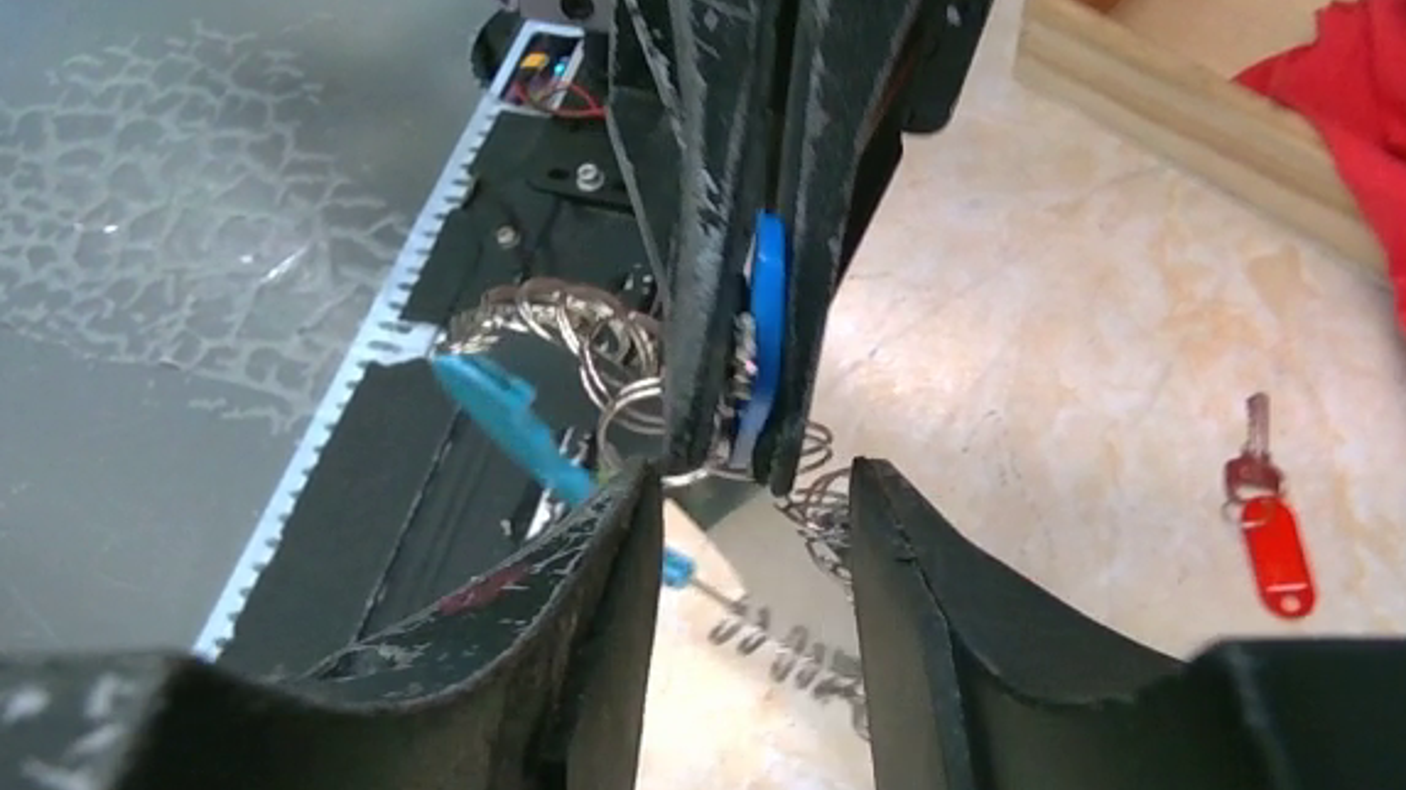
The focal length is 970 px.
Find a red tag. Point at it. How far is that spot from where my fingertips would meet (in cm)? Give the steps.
Where the fingertips would meet: pixel (760, 480), depth ~ 14.9 cm
Red tag: pixel (1279, 560), depth ~ 37.6 cm
Forward = object depth - fingertip depth = 37.6 - 14.9 = 22.7 cm
Right of the fingertips ~ 19.9 cm
Down from the fingertips ~ 6.3 cm
Total distance = sqrt(forward**2 + right**2 + down**2) = sqrt(22.7**2 + 19.9**2 + 6.3**2) = 30.8 cm
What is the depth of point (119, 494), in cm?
42.2
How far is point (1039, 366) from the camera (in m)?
0.42
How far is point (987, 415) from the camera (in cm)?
41.6
